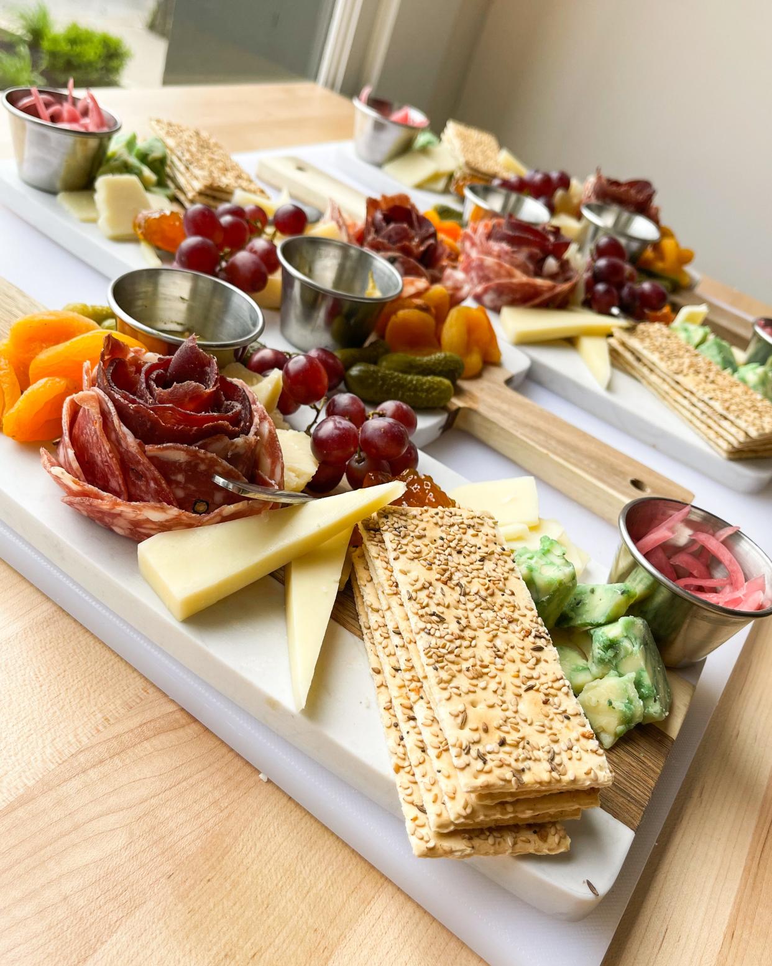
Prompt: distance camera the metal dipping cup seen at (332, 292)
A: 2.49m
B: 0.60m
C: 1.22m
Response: B: 0.60m

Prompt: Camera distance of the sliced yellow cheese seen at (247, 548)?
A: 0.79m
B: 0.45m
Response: B: 0.45m

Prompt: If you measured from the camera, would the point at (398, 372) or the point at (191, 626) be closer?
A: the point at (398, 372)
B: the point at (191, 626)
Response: B: the point at (191, 626)

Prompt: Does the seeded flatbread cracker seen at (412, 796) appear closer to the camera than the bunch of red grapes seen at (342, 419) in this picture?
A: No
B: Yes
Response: B: Yes

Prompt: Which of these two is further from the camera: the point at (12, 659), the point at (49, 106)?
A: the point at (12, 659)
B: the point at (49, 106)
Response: B: the point at (49, 106)

